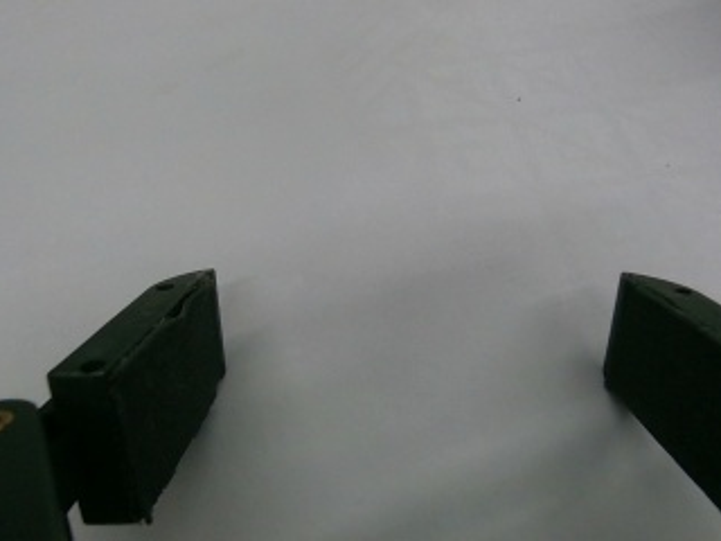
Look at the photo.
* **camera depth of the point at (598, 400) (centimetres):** 11
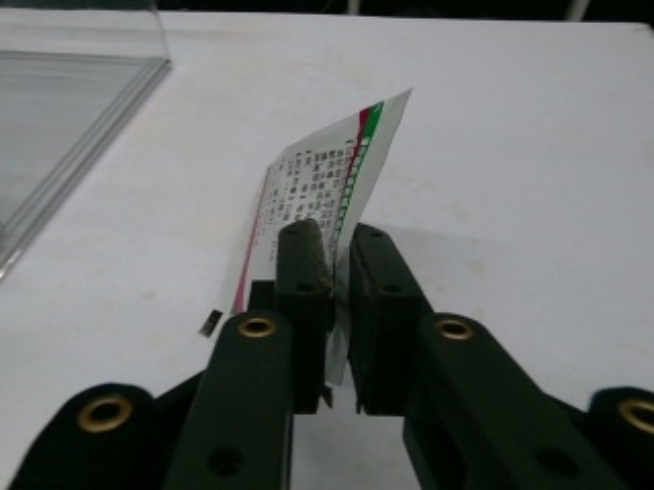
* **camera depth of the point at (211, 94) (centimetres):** 26
